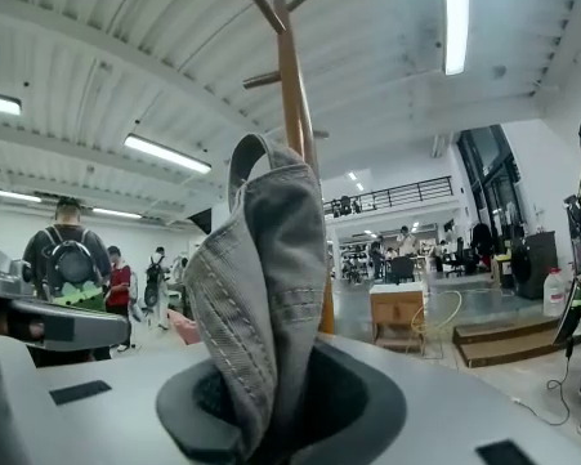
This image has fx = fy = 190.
* **pixel (151,147) distance to camera (m):** 2.0
* **pixel (461,268) distance from viewpoint (m):** 5.3
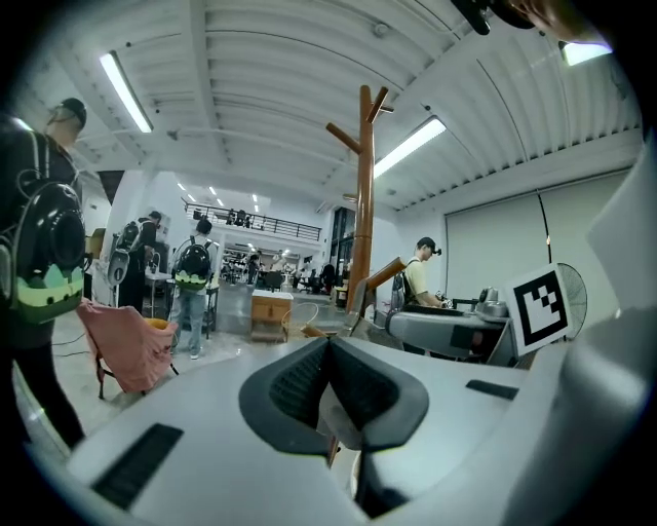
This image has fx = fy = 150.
* **pixel (446,255) distance to camera (m):** 2.7
* **pixel (438,233) distance from viewpoint (m):** 2.7
